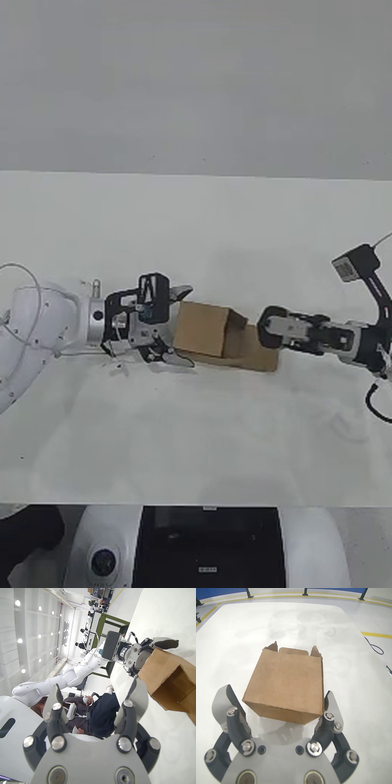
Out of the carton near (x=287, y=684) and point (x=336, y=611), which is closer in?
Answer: In this photo, of the carton near (x=287, y=684) and point (x=336, y=611), the one closer to the camera is the carton near (x=287, y=684).
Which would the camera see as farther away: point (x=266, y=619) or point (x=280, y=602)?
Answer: Seen from the camera, of point (x=266, y=619) and point (x=280, y=602) the further one is point (x=280, y=602).
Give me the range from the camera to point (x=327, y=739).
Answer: Relative to the camera, point (x=327, y=739) sits at a depth of 6.9cm.
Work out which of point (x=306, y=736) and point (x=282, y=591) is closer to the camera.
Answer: Between point (x=306, y=736) and point (x=282, y=591), the lens is nearest to point (x=306, y=736).
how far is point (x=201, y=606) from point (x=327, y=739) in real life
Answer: The Euclidean distance from point (x=327, y=739) to point (x=201, y=606) measures 388.0cm.
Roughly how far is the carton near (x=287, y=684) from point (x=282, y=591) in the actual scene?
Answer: Straight-line distance, the carton near (x=287, y=684) to point (x=282, y=591): 309.5cm.
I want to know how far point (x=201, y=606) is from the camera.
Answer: The estimated depth of point (x=201, y=606) from the camera is 188.9cm.
